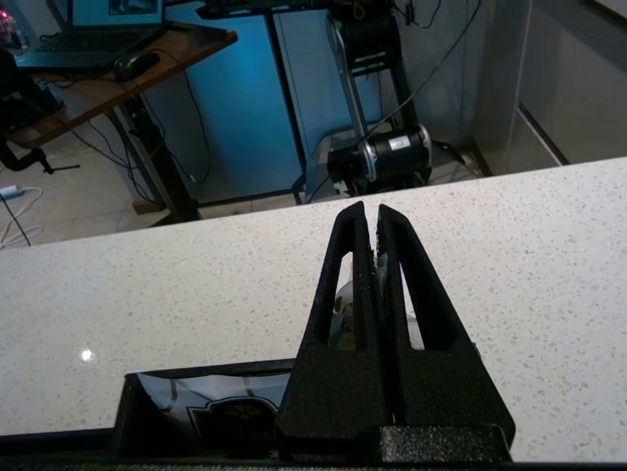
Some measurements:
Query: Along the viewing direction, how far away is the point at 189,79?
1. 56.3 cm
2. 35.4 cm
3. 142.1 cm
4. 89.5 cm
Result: 3
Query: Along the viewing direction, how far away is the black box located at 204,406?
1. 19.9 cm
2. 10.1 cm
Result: 1
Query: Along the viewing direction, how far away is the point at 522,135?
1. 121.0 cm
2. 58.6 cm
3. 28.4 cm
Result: 1
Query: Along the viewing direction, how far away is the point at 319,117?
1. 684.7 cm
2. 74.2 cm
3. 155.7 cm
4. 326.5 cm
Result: 3
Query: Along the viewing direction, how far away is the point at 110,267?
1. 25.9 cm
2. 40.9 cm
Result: 2
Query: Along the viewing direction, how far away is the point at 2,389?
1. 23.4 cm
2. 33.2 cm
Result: 2
